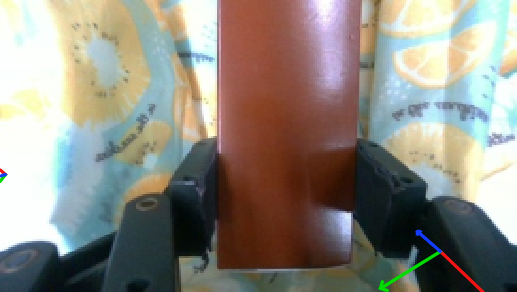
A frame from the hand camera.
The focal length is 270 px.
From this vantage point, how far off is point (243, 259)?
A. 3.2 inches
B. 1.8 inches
A
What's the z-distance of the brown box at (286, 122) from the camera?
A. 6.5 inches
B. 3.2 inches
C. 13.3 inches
B
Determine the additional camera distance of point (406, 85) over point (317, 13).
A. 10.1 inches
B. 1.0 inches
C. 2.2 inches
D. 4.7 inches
B
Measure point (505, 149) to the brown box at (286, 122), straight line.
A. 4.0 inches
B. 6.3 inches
A
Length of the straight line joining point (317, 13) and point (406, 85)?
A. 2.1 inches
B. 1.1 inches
A
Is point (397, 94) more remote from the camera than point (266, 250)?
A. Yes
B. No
A
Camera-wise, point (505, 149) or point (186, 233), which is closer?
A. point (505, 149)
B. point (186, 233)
B
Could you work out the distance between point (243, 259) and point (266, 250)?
0.3 inches
